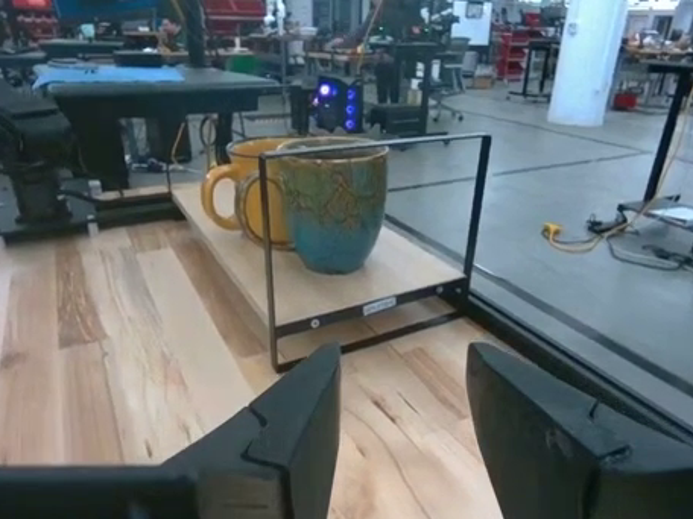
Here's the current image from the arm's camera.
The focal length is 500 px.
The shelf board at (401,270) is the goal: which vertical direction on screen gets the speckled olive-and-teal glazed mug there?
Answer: down
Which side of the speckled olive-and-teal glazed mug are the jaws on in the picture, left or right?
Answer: right
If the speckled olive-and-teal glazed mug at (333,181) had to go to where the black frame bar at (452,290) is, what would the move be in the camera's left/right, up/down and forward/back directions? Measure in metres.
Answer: right 0.117 m, down 0.095 m and forward 0.088 m
